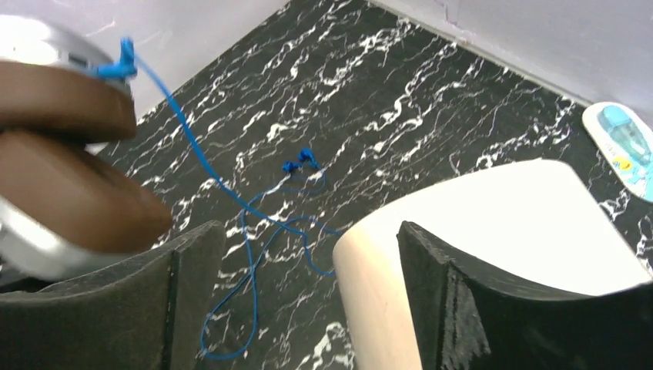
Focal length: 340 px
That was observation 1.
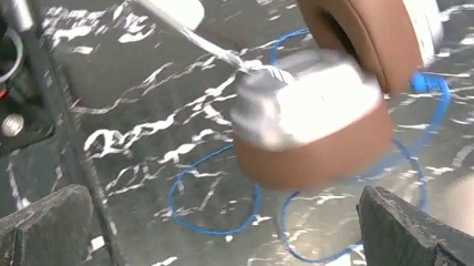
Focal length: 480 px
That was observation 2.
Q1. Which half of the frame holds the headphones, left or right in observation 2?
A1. right

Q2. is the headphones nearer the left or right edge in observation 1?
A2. left

